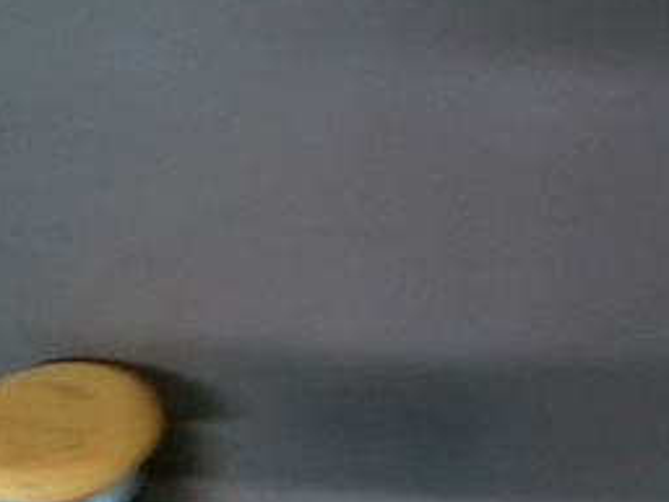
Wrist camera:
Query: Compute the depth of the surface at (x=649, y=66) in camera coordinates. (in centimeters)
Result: 16.7 centimeters
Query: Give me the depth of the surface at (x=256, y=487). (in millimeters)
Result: 225 millimeters
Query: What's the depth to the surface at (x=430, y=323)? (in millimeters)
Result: 198 millimeters
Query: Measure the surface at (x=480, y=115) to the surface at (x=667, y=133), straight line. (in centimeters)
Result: 3.3 centimeters
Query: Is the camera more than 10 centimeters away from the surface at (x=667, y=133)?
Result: yes
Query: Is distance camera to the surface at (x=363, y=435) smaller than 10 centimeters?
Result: no
